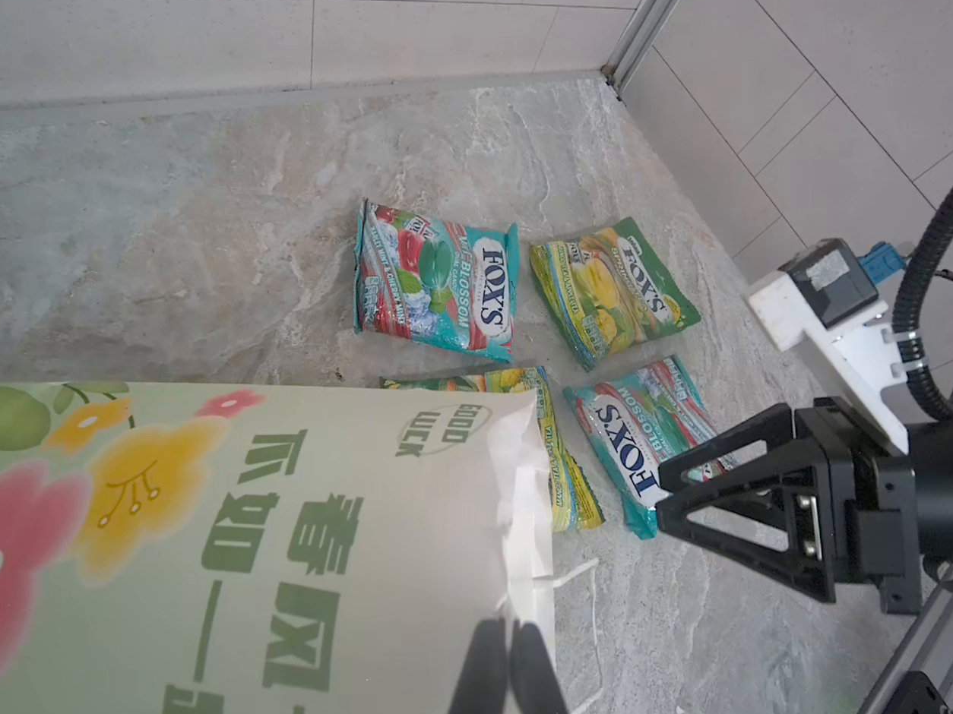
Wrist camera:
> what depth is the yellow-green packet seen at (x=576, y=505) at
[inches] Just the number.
16.3
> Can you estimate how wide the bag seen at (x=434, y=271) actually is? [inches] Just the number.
5.8
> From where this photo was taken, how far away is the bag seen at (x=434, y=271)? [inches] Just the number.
18.0
